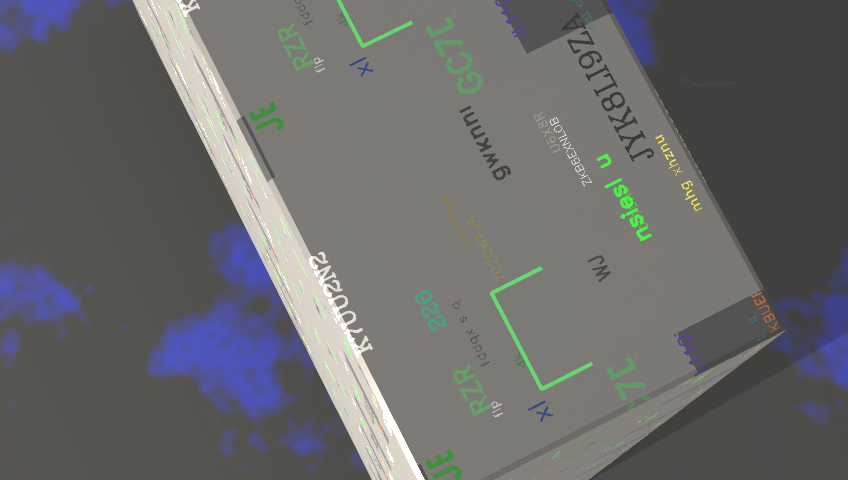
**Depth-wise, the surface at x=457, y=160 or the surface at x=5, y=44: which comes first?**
I'd say the surface at x=457, y=160.

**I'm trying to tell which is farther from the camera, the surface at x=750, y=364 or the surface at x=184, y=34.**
The surface at x=750, y=364 is deeper.

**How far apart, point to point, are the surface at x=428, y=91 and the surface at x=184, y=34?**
Just about 5.0 cm.

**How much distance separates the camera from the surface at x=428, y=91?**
Maybe 26.4 cm.

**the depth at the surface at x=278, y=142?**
The camera is 26.2 cm from the surface at x=278, y=142.

